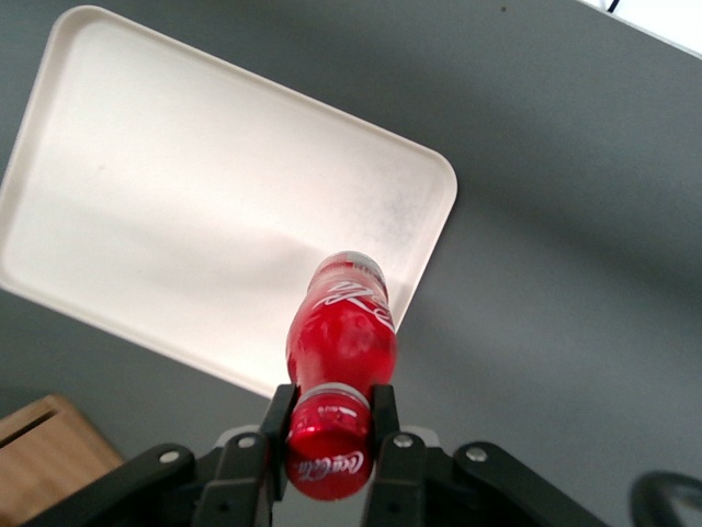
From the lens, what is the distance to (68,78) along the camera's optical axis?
37.5 centimetres

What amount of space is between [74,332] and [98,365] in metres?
0.038

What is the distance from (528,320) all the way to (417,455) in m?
0.331

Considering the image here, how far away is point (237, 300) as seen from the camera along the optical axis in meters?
0.395

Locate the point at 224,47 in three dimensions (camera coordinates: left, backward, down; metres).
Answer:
(0.117, -0.373, -0.192)

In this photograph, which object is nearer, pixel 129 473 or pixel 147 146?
pixel 129 473

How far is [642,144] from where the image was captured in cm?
38.3

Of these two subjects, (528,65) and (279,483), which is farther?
(528,65)

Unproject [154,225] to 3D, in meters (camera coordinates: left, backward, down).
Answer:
(0.186, -0.388, -0.035)

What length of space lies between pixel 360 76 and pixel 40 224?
32.4cm

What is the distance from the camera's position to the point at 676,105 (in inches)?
14.96

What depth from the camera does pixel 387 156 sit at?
0.383 metres

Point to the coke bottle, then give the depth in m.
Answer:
[341, 342], 0.157 m

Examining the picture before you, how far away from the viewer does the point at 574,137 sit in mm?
382

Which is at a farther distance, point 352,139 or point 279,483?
point 352,139

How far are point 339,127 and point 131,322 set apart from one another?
10.47 inches

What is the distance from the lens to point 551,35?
374mm

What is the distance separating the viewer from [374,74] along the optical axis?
37.6 centimetres
